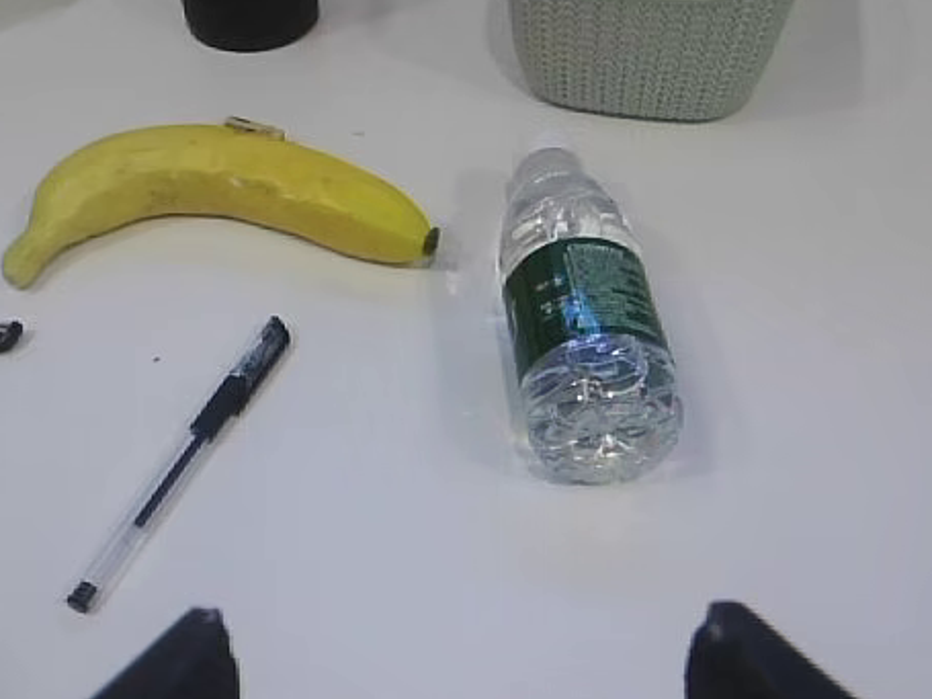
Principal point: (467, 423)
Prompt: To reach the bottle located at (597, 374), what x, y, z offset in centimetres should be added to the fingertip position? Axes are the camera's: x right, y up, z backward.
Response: 4.8, 4.3, -24.0

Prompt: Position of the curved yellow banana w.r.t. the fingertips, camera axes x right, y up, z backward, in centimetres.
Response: -10.2, 14.1, -34.6

